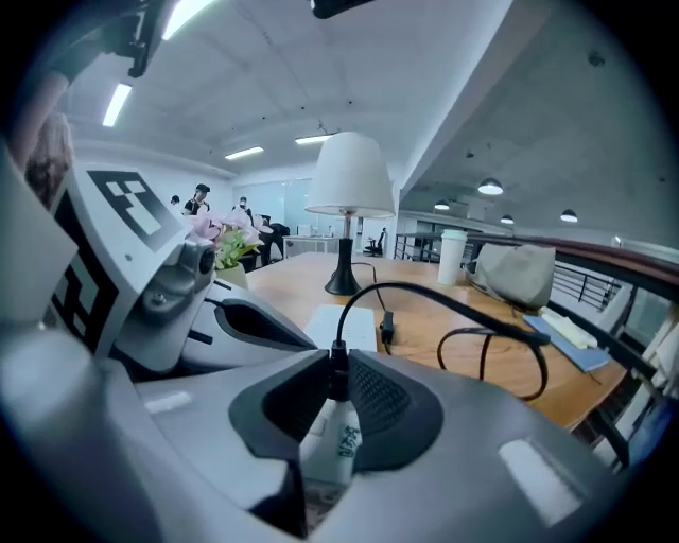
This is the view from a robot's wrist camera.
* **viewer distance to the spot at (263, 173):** 13.5 ft
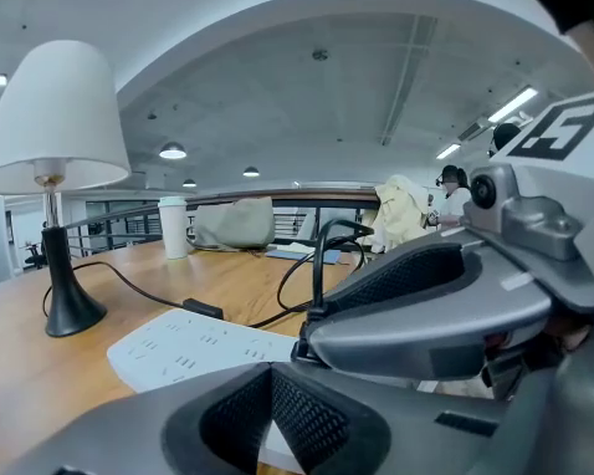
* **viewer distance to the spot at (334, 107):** 11.7 ft
